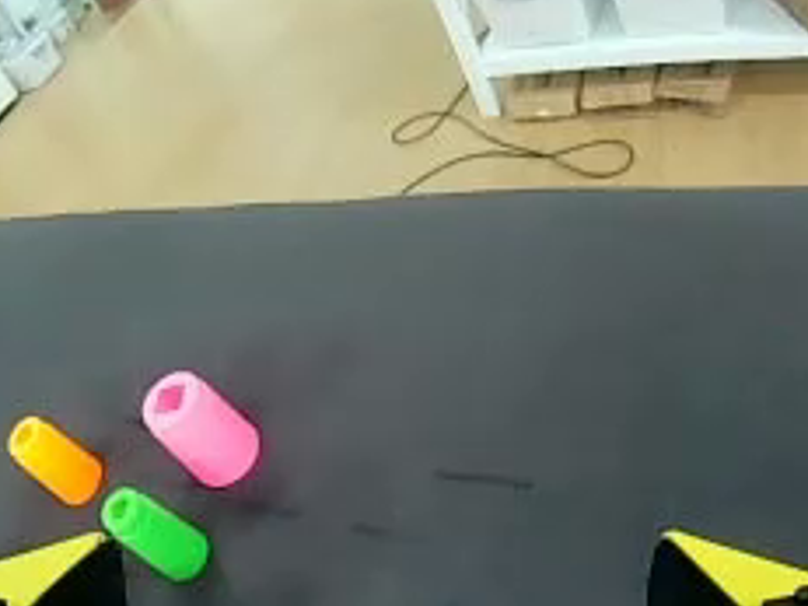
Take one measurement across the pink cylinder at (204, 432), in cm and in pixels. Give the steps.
Physical size ≈ 6.8 cm
Endpoints: (152, 385), (251, 474)
Size in pixels = √((251 - 152)² + (474 - 385)²) = 133 px
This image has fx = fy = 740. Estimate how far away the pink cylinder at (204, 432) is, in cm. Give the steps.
Distance = focal length × physical size / size in pixels = 740 × 6.8 / 133 = 37.8 cm
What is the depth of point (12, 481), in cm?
44.0
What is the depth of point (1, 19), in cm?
400.5
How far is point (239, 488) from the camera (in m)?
0.364
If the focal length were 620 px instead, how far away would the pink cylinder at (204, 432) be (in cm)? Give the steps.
Distance = focal length × physical size / size in pixels = 620 × 6.8 / 133 = 31.7 cm
